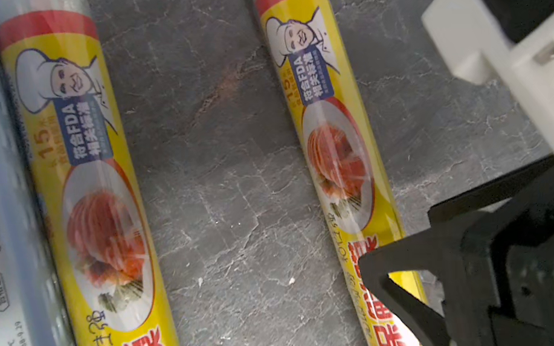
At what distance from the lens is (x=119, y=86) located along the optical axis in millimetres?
214

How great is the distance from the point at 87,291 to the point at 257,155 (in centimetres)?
11.0

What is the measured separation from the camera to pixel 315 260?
0.242 meters

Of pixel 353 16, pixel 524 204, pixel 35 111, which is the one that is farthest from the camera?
pixel 353 16

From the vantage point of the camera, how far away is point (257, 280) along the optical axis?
9.06 inches

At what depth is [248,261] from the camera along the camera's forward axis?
230 mm

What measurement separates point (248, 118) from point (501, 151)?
192mm

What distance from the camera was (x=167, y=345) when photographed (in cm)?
18.2

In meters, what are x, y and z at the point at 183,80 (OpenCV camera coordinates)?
(-0.051, -0.048, 0.225)

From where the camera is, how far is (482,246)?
0.398 ft

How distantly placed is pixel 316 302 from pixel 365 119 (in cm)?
10.4

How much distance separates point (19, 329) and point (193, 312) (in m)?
0.084

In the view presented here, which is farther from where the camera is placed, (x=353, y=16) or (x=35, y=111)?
(x=353, y=16)

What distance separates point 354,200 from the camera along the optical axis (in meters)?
0.213

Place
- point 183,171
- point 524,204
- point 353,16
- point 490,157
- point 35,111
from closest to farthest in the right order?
1. point 524,204
2. point 35,111
3. point 183,171
4. point 353,16
5. point 490,157

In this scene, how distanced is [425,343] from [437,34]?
115 mm

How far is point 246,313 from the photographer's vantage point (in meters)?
0.227

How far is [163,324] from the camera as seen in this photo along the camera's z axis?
0.182 metres

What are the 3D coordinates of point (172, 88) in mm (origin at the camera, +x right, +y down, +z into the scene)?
(-57, -44, 223)

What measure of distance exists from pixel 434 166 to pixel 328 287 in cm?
10.7

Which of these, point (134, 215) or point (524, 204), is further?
point (134, 215)

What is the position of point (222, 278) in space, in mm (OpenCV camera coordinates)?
(-30, 54, 224)
